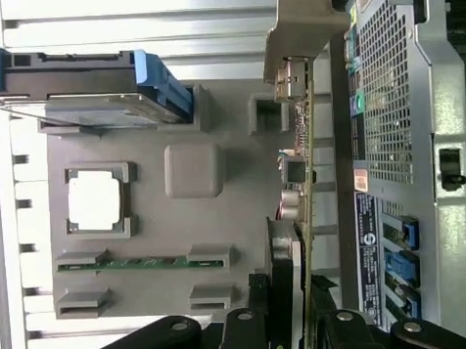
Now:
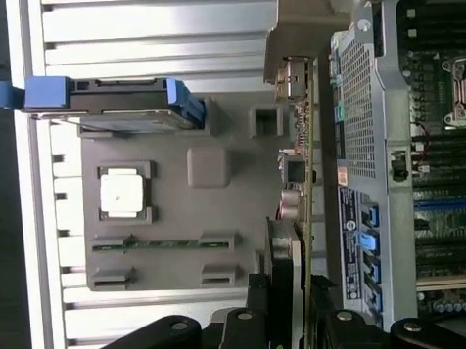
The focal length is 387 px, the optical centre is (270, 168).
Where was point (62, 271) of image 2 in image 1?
[25, 293]
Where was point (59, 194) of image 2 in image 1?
[21, 201]
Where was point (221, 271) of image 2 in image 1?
[214, 294]
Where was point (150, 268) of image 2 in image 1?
[129, 291]
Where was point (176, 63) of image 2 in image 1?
[163, 45]
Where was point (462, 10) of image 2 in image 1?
out of view
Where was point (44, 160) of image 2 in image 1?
[3, 161]
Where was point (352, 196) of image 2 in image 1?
[372, 205]
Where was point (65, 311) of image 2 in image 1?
[28, 340]
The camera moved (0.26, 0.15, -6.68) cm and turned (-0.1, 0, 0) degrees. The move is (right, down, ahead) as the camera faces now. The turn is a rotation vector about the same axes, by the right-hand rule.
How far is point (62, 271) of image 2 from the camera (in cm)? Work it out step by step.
Match in image 1: (25, 293)
Lens distortion: small
With the camera's turn undone = (25, 293) rotated by (0.1, 0, 0) degrees = (25, 292)
Disparity in x = 25 - 62 = -37 px
Pixels from centre = 25 - 270 = -245 px
Depth = (focal length * move right - pixels from centre * move ahead) / disparity = (387 * 0.26 - (-245) * (-6.68)) / (-37) = (100.62 - 1636.6) / (-37) = -1535.98 / (-37) = 41.5 cm
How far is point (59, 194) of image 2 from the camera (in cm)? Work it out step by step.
Match in image 1: (21, 201)
Lens distortion: small
With the camera's turn undone = (21, 201) rotated by (0.1, 0, 0) degrees = (21, 200)
Disparity in x = 21 - 59 = -38 px
Pixels from centre = 21 - 270 = -249 px
Depth = (focal length * move right - pixels from centre * move ahead) / disparity = (387 * 0.26 - (-249) * (-6.68)) / (-38) = (100.62 - 1663.32) / (-38) = -1562.7 / (-38) = 41.1 cm
